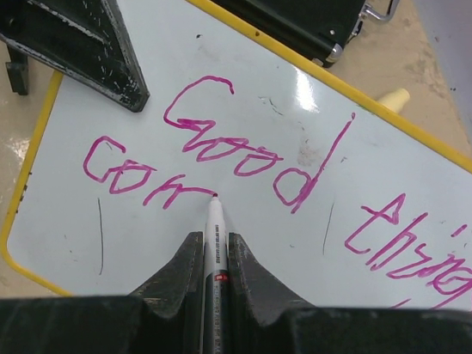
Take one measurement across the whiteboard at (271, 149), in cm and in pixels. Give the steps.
True span ≈ 24.1 cm
Edges: (35, 136), (465, 160)
Apparent span = √((465 − 35)² + (160 − 136)²) = 431 px
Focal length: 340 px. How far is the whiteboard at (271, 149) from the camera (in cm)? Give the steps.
Depth = focal length × true span / apparent span = 340 × 24.1 / 431 = 19.0 cm
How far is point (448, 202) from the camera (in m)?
0.187
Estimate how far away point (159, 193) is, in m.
0.201
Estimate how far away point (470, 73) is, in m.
0.491
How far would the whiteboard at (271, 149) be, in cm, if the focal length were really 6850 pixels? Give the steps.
Depth = focal length × true span / apparent span = 6850 × 24.1 / 431 = 383.0 cm
